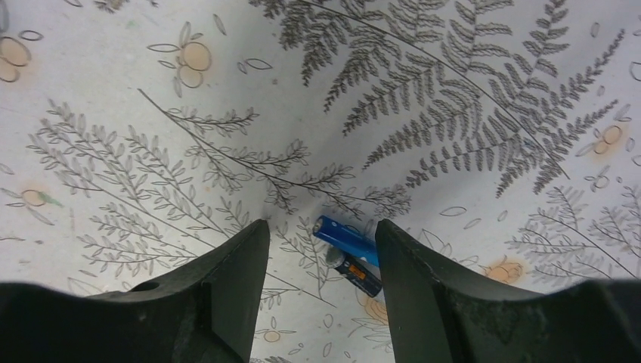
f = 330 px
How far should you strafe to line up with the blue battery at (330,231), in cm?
0.4 right

